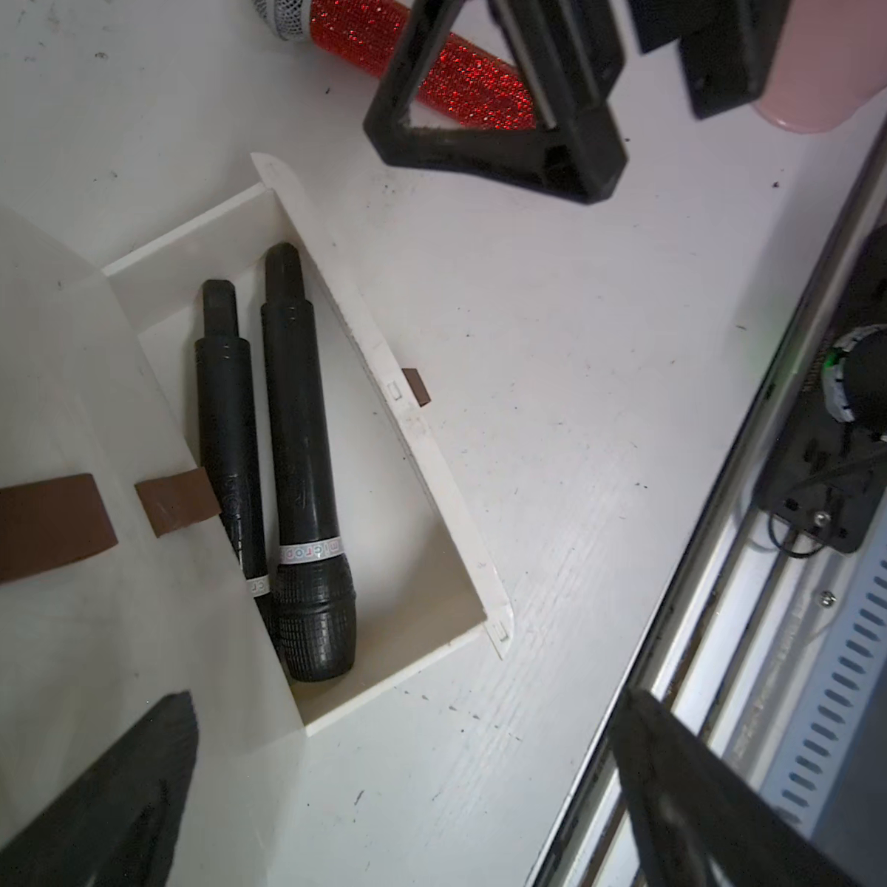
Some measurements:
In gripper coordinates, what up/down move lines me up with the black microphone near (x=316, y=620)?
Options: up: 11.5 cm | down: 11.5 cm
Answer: down: 11.5 cm
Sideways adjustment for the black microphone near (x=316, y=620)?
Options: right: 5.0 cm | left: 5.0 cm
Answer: left: 5.0 cm
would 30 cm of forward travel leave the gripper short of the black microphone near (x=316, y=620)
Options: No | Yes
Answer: No
